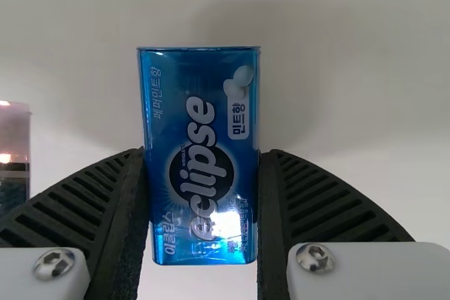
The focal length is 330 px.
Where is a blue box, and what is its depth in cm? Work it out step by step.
Position in the image: (200, 91)
Endpoints: (198, 48), (198, 264)
Span in the image = 264 - 48 = 216 px
True span ≈ 7.1 cm
Distance from the camera = focal length * true span / span in the image = 330 * 7.1 / 216 = 10.8 cm
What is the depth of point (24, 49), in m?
0.136
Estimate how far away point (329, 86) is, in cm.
14.2
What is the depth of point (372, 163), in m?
0.149
